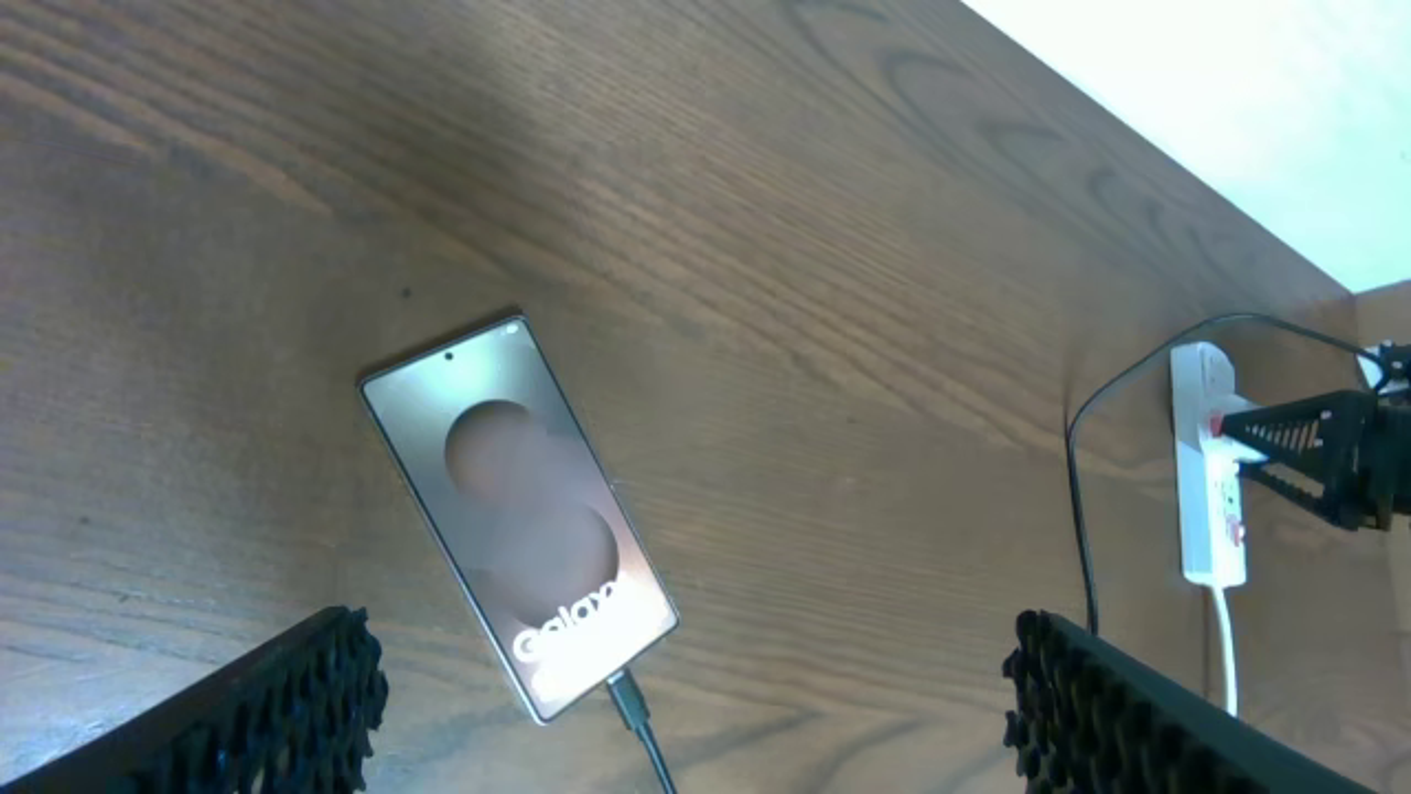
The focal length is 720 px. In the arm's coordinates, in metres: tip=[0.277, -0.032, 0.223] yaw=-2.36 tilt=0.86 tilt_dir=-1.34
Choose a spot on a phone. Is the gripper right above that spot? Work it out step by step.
Phone: pixel (472, 415)
Going straight down, the gripper lands at: (407, 598)
Gap right in the picture ≈ 0.017 m
Gap up in the picture ≈ 0.076 m
Picture right, in the arm's axes = (cos(yaw), sin(yaw)) = (cos(-2.36), sin(-2.36)) = (-0.710, -0.704)
Picture up, in the arm's axes = (-sin(yaw), cos(yaw)) = (0.704, -0.710)
Move = gap right × picture right + gap up × picture up = 0.017 × (-0.710, -0.704) + 0.076 × (0.704, -0.710) = (0.041, -0.066) m
Goal = tip + move = (0.277, -0.032) + (0.041, -0.066) = (0.318, -0.098) m
Distance to move = √(0.041² + (-0.066)²) = 0.078 m
Lined up (within 0.02 m)? 0.078 ≥ 0.02, so no
